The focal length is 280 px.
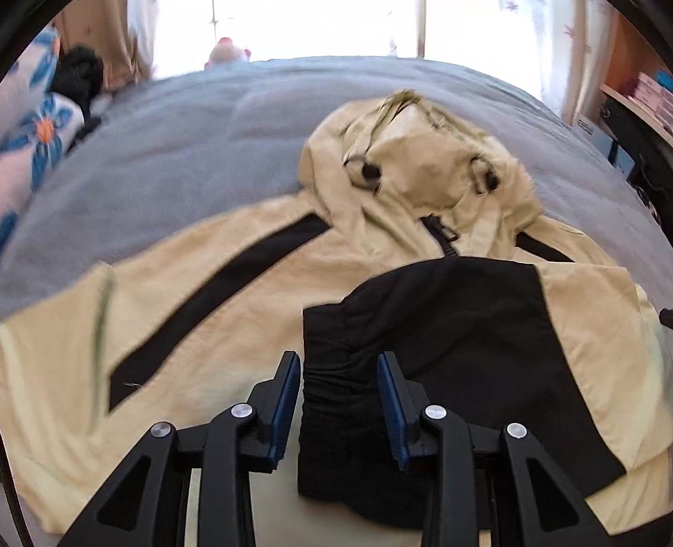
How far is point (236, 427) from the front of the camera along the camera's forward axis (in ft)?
0.205

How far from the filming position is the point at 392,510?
93mm

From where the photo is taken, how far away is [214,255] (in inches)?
7.20

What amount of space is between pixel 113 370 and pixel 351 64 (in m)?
0.765

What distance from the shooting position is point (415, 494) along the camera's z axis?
0.312 feet

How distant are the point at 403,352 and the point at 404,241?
81 mm

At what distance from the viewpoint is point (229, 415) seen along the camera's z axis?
6.7cm

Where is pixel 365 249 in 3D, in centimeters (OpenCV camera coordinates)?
(1.9, -1.6, 18.3)

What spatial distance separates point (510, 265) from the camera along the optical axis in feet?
0.571

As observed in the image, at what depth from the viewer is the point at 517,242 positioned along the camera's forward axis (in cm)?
21.0

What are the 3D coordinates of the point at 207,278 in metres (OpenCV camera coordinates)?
(-0.087, 0.003, 0.171)

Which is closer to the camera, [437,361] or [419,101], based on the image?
[437,361]

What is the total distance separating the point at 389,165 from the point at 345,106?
16.2 cm

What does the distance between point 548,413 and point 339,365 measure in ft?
0.450

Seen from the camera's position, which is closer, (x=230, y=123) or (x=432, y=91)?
(x=230, y=123)

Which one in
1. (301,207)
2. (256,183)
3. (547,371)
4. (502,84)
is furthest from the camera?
(502,84)

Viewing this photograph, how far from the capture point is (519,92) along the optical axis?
603 millimetres

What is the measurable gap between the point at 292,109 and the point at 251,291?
0.314 metres

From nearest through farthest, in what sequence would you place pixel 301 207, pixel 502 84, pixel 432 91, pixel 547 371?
pixel 547 371 → pixel 301 207 → pixel 432 91 → pixel 502 84

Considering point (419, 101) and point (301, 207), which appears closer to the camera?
point (301, 207)

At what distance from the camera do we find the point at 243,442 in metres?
0.060

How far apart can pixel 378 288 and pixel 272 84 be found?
0.504 m

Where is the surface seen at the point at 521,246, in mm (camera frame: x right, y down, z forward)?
(167, -27, 207)
